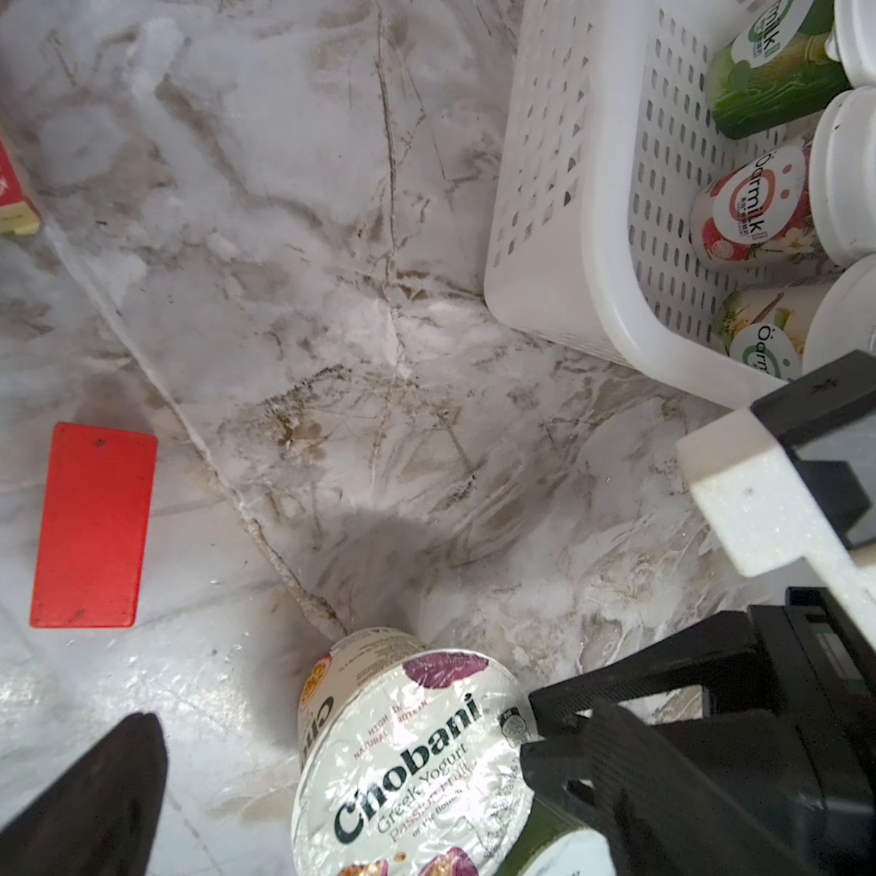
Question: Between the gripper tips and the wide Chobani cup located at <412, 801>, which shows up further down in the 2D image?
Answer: the wide Chobani cup located at <412, 801>

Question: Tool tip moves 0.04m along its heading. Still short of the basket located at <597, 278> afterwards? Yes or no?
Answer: yes

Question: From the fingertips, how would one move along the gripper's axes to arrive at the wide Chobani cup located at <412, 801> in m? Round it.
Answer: 0.01m right, 0.08m down, 0.03m forward

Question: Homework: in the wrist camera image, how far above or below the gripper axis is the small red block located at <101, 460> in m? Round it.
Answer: 0.02m up

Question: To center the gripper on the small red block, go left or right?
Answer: left

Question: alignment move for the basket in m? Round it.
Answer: 0.06m right, 0.07m up

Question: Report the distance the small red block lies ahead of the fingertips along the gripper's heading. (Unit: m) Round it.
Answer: around 0.07m

